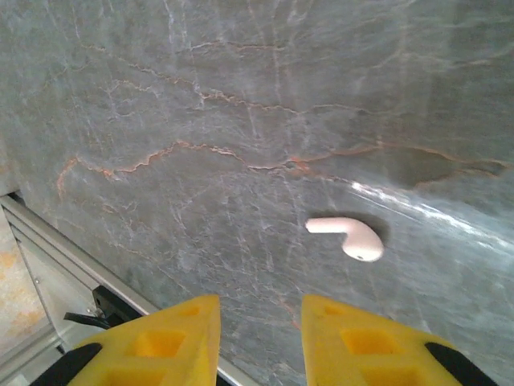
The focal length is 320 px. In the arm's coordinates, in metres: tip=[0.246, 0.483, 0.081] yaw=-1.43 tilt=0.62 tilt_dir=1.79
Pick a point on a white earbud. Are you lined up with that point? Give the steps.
White earbud: pixel (363, 245)
Spot straight below the gripper: (336, 222)
Error right in the picture ≈ 0.013 m
Error up in the picture ≈ -0.005 m
Picture right, in the arm's axes = (cos(yaw), sin(yaw)) = (cos(-1.43), sin(-1.43)) = (0.140, -0.990)
Picture up, in the arm's axes = (-sin(yaw), cos(yaw)) = (0.990, 0.140)
Move = error right × picture right + error up × picture up = 0.013 × (0.140, -0.990) + (-0.005) × (0.990, 0.140) = (-0.003, -0.014) m
New position = tip + move = (0.246, 0.483) + (-0.003, -0.014) = (0.243, 0.469) m
Distance to move = √((-0.003)² + (-0.014)²) = 0.014 m
Lined up (within 0.02 m)? 0.014 < 0.02, so yes
